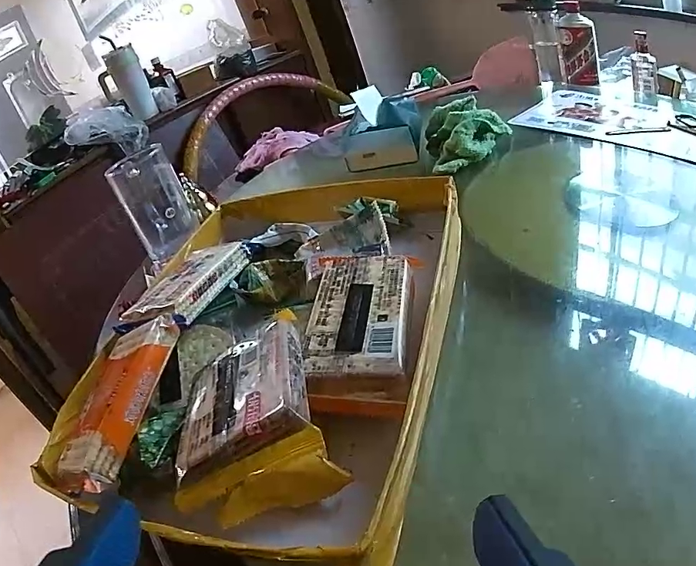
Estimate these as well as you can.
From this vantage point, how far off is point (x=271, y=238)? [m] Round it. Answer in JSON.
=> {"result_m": 0.40}
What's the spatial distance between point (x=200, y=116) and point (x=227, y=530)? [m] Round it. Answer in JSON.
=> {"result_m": 1.40}
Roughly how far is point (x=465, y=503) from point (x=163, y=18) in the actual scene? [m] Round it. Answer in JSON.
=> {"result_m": 1.69}
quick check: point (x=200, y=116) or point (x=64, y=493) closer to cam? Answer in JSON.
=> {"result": "point (x=64, y=493)"}
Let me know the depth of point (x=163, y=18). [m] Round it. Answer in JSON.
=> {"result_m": 1.37}
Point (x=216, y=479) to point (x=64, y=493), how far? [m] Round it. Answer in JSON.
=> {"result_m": 0.10}
